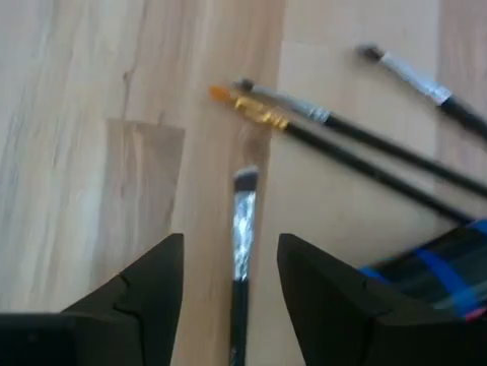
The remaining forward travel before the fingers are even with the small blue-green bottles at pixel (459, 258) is 0.020 m.
